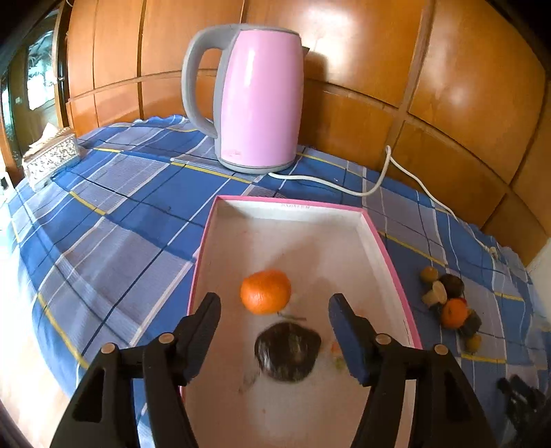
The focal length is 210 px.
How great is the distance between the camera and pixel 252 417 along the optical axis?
11.3 centimetres

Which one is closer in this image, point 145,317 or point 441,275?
point 145,317

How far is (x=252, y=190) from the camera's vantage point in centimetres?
29.4

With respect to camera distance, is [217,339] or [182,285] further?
[182,285]

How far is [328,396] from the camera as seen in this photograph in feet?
0.42

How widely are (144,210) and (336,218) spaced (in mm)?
254

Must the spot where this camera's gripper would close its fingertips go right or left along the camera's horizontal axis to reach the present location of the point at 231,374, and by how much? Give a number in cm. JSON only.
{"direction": "left", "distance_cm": 3.2}

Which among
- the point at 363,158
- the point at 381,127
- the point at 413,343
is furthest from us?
the point at 363,158

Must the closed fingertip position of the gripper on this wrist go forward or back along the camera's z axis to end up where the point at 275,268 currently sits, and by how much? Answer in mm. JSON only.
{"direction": "forward", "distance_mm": 77}

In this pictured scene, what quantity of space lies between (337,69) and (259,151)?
0.27 meters

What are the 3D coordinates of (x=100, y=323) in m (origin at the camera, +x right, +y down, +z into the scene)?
(-0.159, 0.077, 0.134)

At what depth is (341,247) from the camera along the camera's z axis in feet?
0.78

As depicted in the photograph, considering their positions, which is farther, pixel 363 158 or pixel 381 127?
pixel 363 158

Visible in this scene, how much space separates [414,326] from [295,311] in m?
0.11

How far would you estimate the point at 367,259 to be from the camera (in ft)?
0.75

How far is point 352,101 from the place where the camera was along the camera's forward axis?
1.154 ft

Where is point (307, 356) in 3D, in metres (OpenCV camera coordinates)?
(0.024, 0.082, 0.131)

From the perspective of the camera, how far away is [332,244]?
0.789ft

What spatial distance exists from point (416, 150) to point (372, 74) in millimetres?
193

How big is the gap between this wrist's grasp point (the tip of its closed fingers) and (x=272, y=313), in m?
0.04

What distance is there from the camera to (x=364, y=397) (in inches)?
5.01

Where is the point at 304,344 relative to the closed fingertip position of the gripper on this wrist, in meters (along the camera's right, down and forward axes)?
(0.022, 0.038, 0.004)

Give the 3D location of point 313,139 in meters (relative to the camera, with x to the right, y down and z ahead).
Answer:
(0.091, -0.231, 0.441)

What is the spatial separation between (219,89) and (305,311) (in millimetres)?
309

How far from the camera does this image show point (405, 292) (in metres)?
0.21

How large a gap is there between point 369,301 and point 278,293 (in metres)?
0.10

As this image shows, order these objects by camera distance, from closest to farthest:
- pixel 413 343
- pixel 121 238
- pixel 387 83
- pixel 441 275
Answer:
1. pixel 413 343
2. pixel 121 238
3. pixel 441 275
4. pixel 387 83
